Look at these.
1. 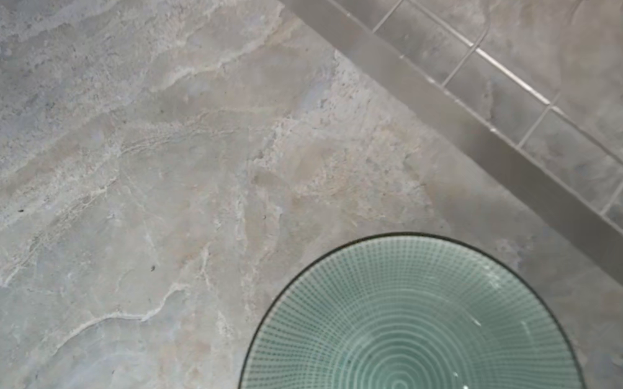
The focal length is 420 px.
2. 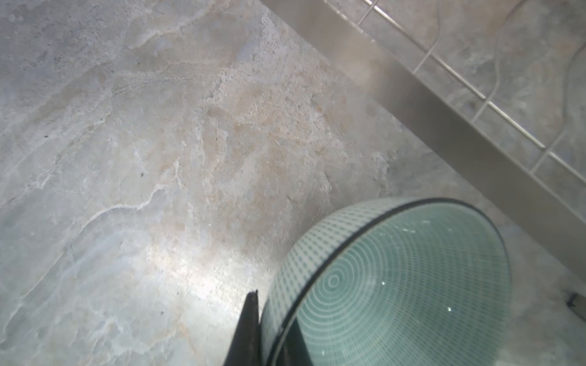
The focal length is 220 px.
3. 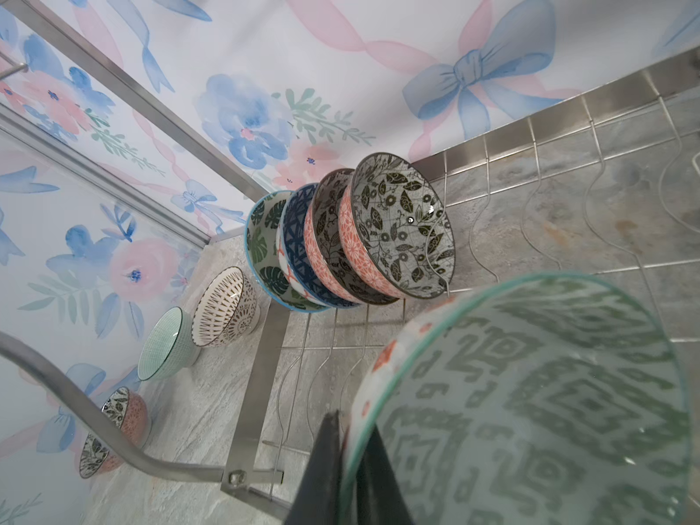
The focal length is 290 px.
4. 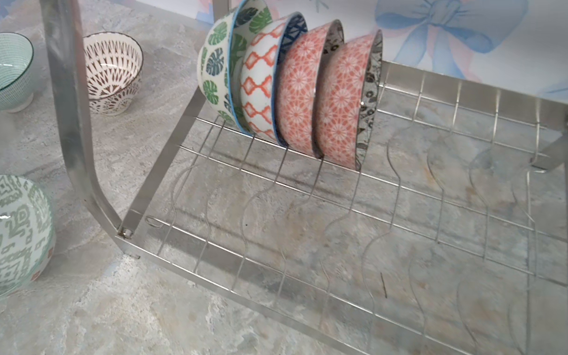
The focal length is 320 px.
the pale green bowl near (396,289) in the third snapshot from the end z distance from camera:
12.6 centimetres.
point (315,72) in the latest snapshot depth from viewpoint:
27.7 centimetres.
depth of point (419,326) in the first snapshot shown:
14.2 centimetres.
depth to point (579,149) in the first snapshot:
19.5 centimetres.
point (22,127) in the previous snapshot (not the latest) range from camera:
52.1 centimetres.
